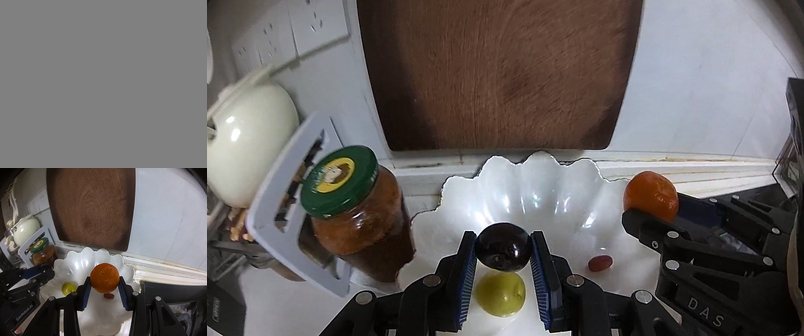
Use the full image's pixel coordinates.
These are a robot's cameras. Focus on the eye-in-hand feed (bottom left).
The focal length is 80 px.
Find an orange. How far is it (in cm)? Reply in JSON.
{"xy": [105, 278], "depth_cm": 9.9}
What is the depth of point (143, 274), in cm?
27.1
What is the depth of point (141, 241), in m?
0.223
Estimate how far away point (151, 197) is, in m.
0.124
